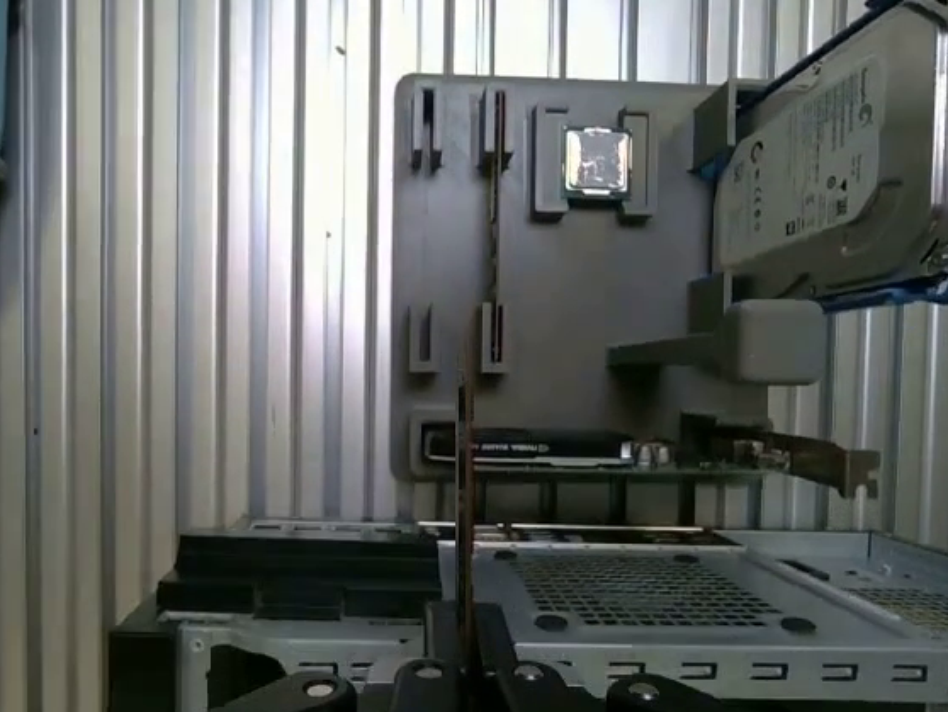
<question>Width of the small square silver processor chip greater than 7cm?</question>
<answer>No</answer>
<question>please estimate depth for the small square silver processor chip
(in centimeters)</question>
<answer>Approximately 34.3cm</answer>
